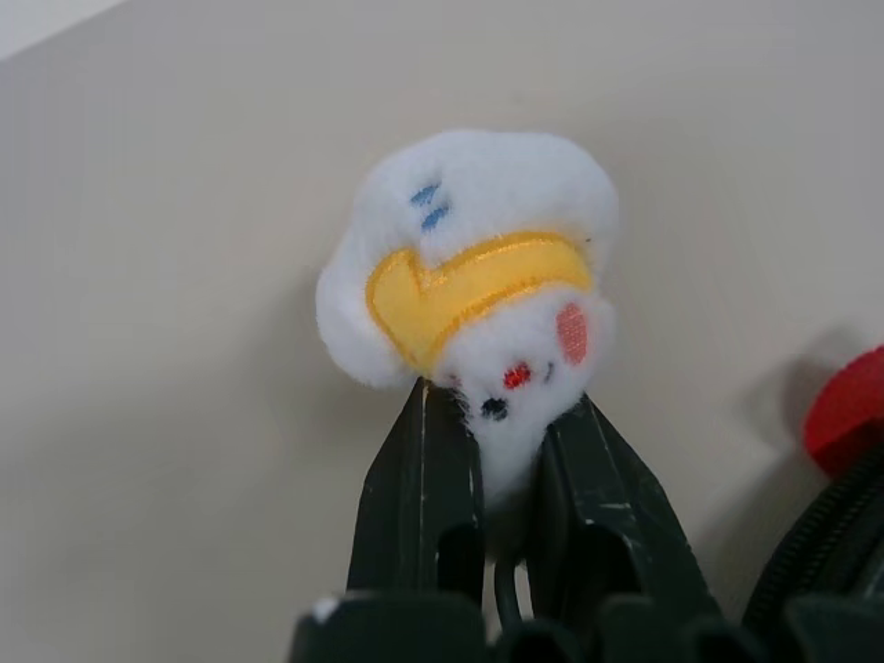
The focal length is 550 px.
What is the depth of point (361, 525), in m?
0.063
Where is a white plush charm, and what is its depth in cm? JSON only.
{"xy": [470, 283], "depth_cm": 7.4}
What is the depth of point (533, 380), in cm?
7.0
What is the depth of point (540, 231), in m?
0.079
